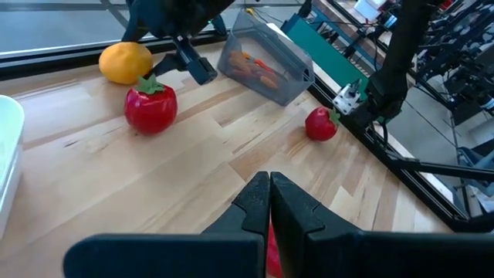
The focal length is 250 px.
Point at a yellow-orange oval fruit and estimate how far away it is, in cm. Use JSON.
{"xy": [126, 58], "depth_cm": 33.4}
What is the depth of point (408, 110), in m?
3.53
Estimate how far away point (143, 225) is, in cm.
26.9
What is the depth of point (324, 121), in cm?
49.6
